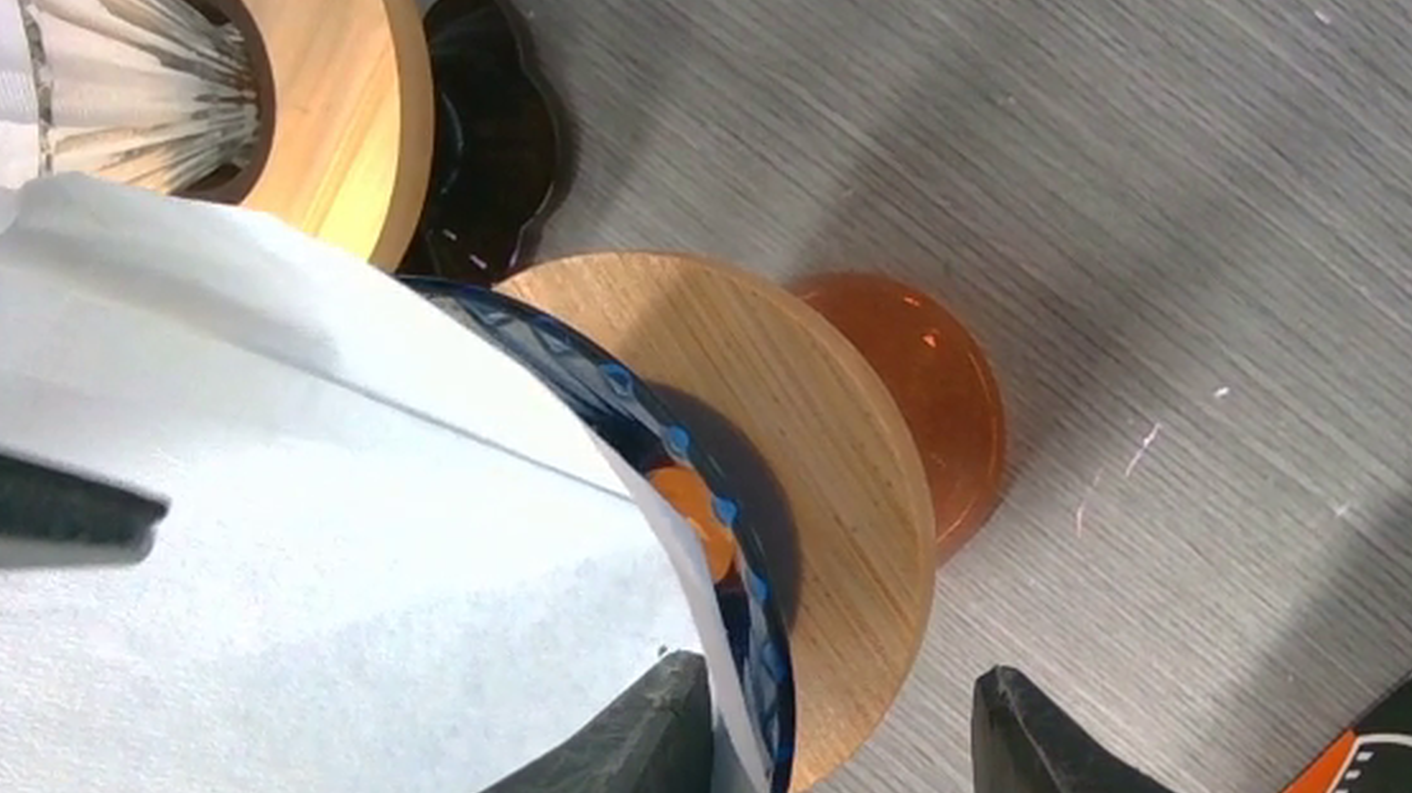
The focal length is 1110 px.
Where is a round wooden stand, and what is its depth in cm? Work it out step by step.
Position in the image: (750, 365)
Opposite edges: (644, 253), (898, 689)
Apparent span = sqrt((898 - 644)^2 + (689 - 253)^2) = 505 px
Real span: about 8.0 cm
Distance = focal length * real span / apparent span = 1110 * 8.0 / 505 = 17.6 cm
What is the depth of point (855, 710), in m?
0.18
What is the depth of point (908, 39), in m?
0.29
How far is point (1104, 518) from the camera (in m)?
0.31
